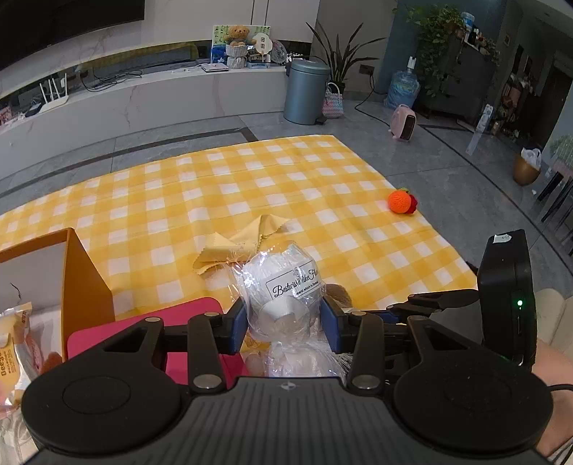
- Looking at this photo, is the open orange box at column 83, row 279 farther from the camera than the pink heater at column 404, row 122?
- No
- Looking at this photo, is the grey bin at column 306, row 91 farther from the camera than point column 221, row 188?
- Yes
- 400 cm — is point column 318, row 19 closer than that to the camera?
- Yes
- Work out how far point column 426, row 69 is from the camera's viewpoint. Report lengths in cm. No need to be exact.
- 187 cm
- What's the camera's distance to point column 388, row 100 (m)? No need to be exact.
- 2.09 m
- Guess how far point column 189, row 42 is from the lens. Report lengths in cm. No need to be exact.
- 126 cm
